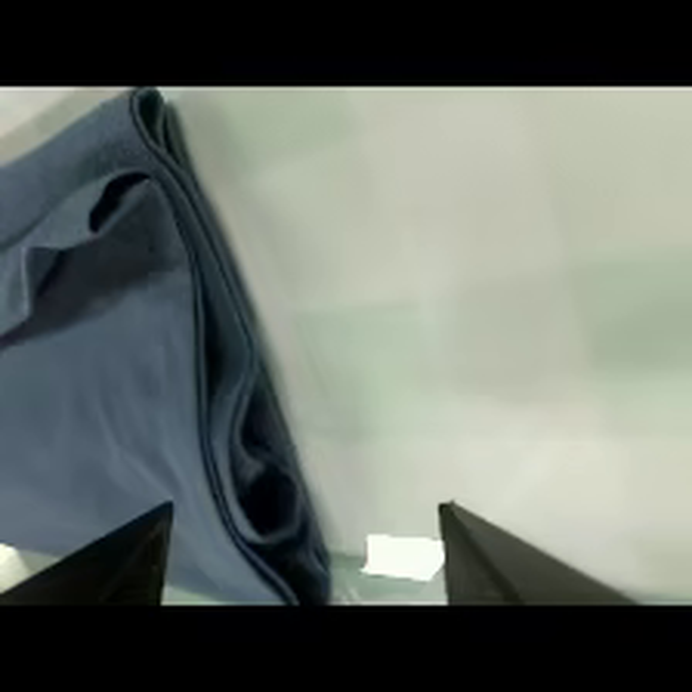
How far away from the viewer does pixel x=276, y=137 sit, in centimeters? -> 18.9 cm
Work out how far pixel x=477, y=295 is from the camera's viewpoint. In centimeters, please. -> 17.4 cm
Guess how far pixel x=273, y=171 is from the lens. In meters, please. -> 0.195 m
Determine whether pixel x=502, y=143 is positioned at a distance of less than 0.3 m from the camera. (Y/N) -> Y
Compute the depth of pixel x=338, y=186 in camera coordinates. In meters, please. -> 0.184 m
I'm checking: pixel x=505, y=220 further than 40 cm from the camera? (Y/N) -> N
